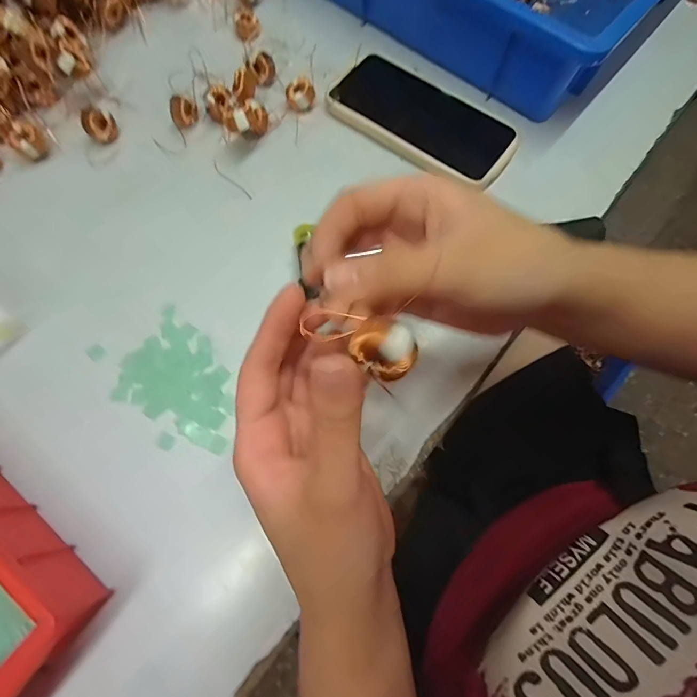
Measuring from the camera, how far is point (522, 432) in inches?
15.46

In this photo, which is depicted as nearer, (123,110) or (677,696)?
(677,696)

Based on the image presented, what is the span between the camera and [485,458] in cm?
40.3

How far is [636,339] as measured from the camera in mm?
223

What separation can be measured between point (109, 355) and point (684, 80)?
2.156ft

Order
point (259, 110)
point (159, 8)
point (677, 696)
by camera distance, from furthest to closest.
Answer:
point (159, 8) → point (259, 110) → point (677, 696)

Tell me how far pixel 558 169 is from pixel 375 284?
626 millimetres

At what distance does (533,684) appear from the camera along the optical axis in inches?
7.30

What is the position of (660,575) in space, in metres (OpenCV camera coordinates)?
(0.158, 0.115, 0.198)

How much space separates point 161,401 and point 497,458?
0.32 meters

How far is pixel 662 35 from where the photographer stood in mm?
445

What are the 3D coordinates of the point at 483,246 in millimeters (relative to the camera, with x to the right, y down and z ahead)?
(58, -44, 168)

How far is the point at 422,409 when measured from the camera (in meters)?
0.28

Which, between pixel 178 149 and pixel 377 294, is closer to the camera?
pixel 377 294

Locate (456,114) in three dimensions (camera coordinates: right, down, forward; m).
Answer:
(0.098, -0.212, 0.355)

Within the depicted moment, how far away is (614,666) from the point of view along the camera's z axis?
0.18m

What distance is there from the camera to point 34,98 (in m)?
0.33

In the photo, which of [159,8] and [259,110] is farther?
[159,8]

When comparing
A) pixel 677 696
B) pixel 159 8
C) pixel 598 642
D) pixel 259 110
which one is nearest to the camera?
pixel 677 696

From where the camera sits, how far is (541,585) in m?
0.22

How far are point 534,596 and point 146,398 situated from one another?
0.879 feet

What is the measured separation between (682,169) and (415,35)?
0.86 meters

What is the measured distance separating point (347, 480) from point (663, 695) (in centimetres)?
16.9
